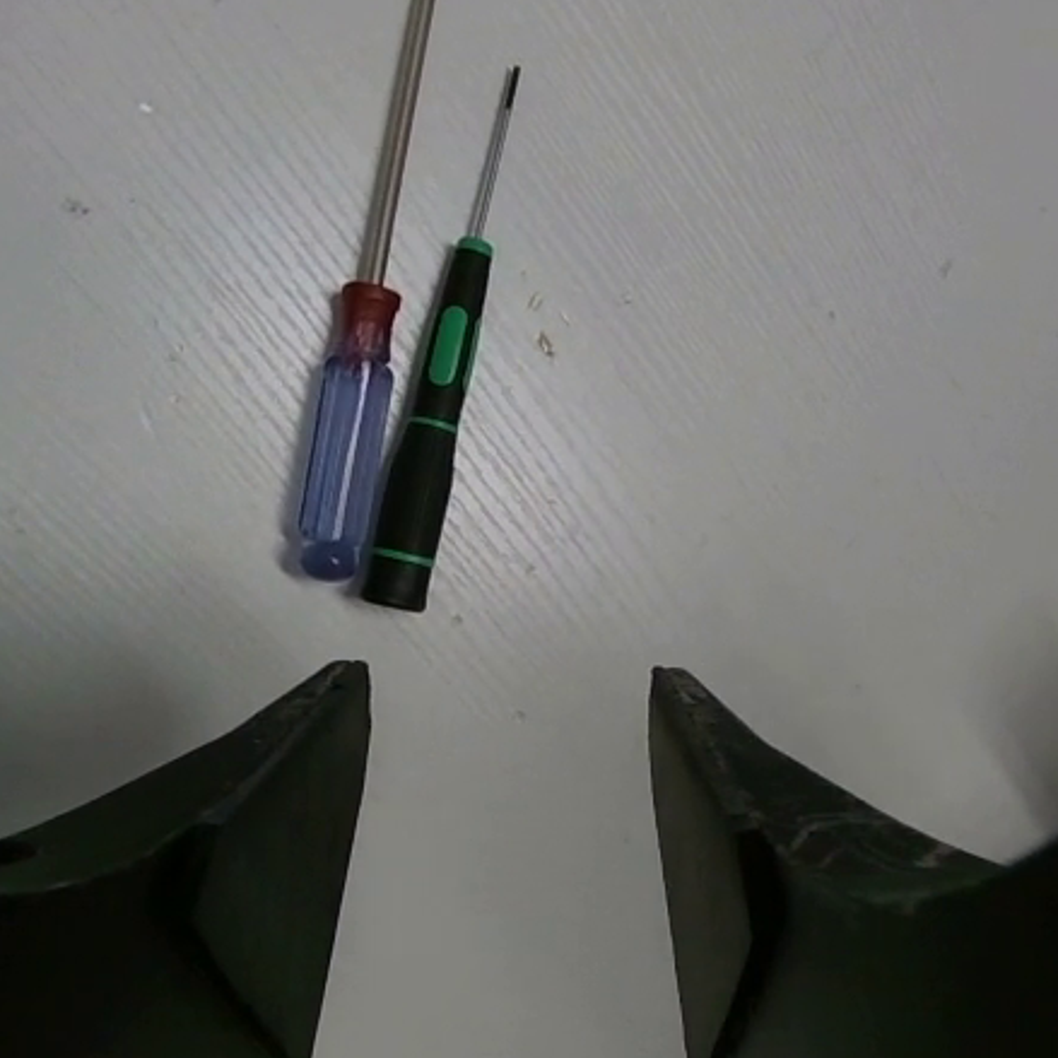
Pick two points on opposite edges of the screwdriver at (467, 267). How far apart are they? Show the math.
Actual span ≈ 14.7 cm
Edges: (391, 605), (512, 69)
Span in the image = sqrt((512 - 391)^2 + (605 - 69)^2) = 549 px
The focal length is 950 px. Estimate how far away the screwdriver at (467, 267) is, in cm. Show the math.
Depth = focal length * actual span / span in the image = 950 * 14.7 / 549 = 25.4 cm
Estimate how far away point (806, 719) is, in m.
0.315
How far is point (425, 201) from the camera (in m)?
0.247
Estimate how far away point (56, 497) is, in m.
0.219
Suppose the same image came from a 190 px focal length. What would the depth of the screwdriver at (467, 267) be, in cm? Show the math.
Depth = focal length * actual span / span in the image = 190 * 14.7 / 549 = 5.1 cm
